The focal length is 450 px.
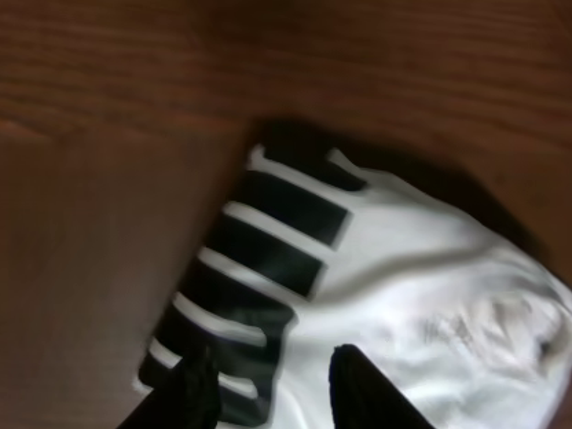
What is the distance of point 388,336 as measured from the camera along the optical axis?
230 millimetres

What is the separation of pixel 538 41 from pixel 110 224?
305mm

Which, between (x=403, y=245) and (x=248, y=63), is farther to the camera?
(x=248, y=63)

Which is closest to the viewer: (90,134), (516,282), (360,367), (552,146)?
(360,367)

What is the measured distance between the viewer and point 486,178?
0.301 m

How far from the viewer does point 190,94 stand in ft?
0.900

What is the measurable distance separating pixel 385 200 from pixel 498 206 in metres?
0.120

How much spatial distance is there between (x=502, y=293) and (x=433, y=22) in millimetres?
178

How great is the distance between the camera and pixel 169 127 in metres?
0.274

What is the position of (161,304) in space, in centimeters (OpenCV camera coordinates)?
(-7.8, 5.6, 27.9)

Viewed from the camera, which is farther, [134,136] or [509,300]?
[134,136]

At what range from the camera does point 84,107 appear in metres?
0.267

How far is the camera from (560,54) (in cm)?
30.3

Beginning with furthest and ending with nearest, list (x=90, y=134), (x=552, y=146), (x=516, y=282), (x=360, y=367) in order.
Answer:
(x=552, y=146) → (x=90, y=134) → (x=516, y=282) → (x=360, y=367)

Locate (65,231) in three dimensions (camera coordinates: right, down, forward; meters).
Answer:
(-0.135, 0.011, 0.269)

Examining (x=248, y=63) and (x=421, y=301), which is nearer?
(x=421, y=301)

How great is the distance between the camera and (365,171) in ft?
0.950

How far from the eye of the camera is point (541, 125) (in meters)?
0.303

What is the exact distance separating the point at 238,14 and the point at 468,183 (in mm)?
185

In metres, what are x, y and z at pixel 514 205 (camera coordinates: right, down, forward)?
(0.155, -0.006, 0.304)

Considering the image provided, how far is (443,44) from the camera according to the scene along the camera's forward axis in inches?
11.51

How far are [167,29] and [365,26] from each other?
0.409ft

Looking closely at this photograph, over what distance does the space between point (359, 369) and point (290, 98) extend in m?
0.226
